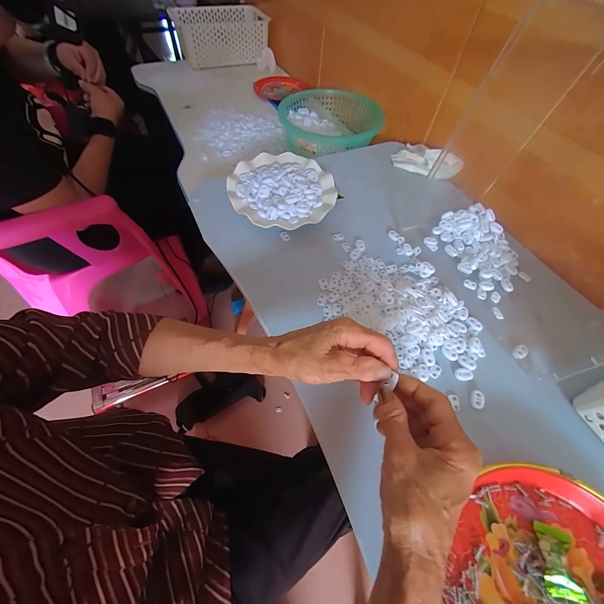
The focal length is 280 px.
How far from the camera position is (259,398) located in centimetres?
102.1

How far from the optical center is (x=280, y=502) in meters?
0.395

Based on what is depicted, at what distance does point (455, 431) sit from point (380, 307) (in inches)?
8.11

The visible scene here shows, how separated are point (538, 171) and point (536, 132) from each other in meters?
0.056

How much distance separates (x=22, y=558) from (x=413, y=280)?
48.1 centimetres

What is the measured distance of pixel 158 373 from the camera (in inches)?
12.06

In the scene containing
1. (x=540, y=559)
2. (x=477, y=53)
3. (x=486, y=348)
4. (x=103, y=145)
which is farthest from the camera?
(x=103, y=145)

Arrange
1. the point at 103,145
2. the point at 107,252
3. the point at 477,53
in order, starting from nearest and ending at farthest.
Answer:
1. the point at 477,53
2. the point at 103,145
3. the point at 107,252

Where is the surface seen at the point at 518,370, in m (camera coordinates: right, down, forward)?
(0.275, 0.087, 0.356)

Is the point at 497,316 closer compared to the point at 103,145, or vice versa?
the point at 497,316

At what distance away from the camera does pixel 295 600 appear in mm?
771

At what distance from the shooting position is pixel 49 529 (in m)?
0.219

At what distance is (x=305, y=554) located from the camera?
1.229 feet

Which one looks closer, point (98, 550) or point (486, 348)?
point (98, 550)

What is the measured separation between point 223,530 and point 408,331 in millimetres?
359

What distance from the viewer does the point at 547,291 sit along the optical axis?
0.432m

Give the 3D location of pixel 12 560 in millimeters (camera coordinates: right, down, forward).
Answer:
(-197, 176, 190)

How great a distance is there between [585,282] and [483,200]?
201 millimetres

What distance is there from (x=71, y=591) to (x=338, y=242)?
480 millimetres

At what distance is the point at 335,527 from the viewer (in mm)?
387

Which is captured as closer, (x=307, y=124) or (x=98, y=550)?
(x=98, y=550)

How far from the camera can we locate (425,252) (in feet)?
1.477

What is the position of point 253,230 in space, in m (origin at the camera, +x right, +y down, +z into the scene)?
(-0.078, -0.115, 0.453)
